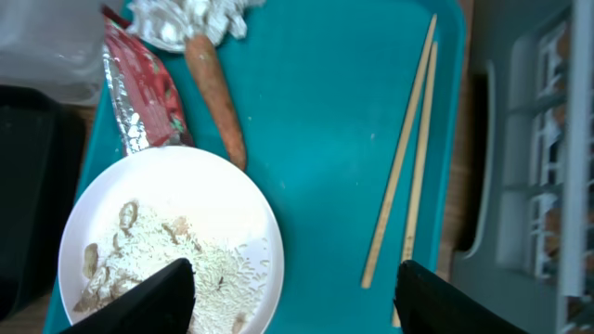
horizontal and vertical fingertip correction for the teal tray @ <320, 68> - 2 cm to the right, then 4 cm up.
the teal tray depth - 27 cm.
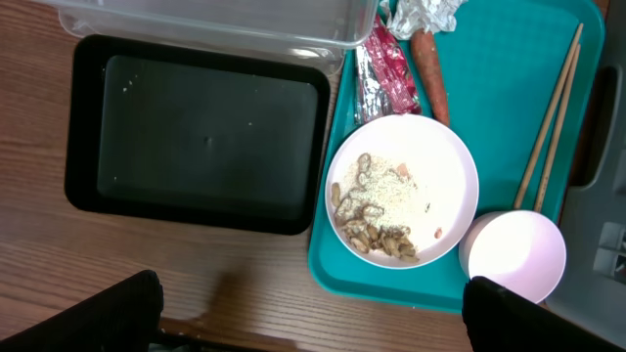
horizontal and vertical fingertip correction for the silvery wrapper @ <426, 15> - 12 cm to the right, then 8 cm up.
the silvery wrapper @ <426, 15> depth - 35 cm.
